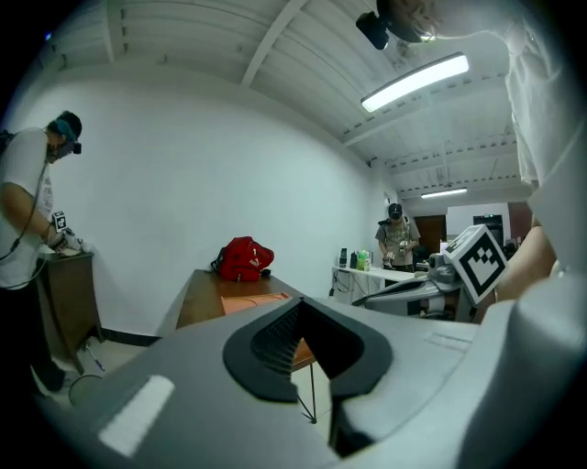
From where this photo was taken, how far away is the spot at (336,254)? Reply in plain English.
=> The spot at (336,254) sits 70.4 in from the camera.
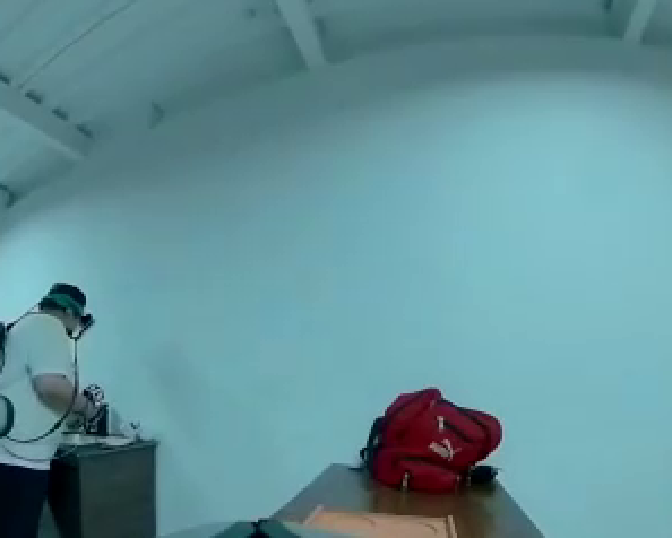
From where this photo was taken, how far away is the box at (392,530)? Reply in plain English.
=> The box at (392,530) sits 17.8 in from the camera.
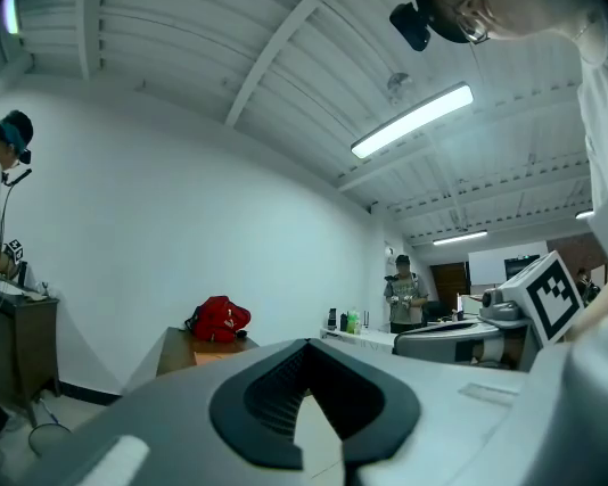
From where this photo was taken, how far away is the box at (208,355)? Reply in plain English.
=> The box at (208,355) sits 21.7 in from the camera.
